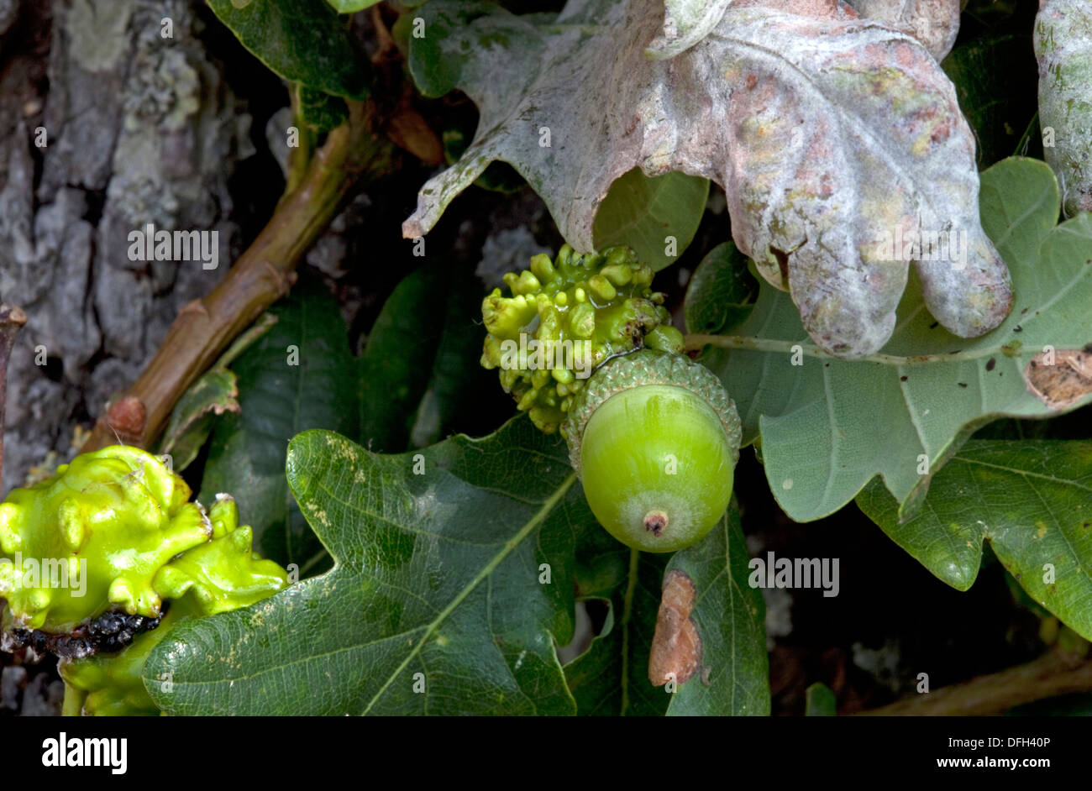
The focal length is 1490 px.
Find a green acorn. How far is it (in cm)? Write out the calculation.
Position in the image: (655, 449)
Endpoints: (640, 352), (669, 550)
Apparent span = √((669 - 640)² + (550 - 352)²) = 200 px
Real span ≈ 2.0 cm
Depth = focal length · real span / apparent span = 1490 · 2.0 / 200 = 14.9 cm
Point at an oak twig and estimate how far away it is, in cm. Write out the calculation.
Position in the image: (247, 283)
Endpoints: (93, 449), (375, 123)
Apparent span = √((375 - 93)² + (449 - 123)²) = 431 px
Real span ≈ 5.5 cm
Depth = focal length · real span / apparent span = 1490 · 5.5 / 431 = 19.0 cm
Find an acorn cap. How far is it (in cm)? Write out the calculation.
Position in the image: (644, 375)
Endpoints: (574, 401), (723, 389)
Apparent span = √((723 - 574)² + (401 - 389)²) = 149 px
Real span ≈ 1.6 cm
Depth = focal length · real span / apparent span = 1490 · 1.6 / 149 = 16.0 cm
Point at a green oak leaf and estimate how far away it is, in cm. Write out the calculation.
Position in the image: (405, 588)
Endpoints: (156, 703), (585, 506)
Apparent span = √((585 - 156)² + (703 - 506)²) = 472 px
Real span ≈ 5.3 cm
Depth = focal length · real span / apparent span = 1490 · 5.3 / 472 = 16.7 cm
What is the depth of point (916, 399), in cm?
15.2
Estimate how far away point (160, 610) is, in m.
0.154
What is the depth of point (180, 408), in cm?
18.5
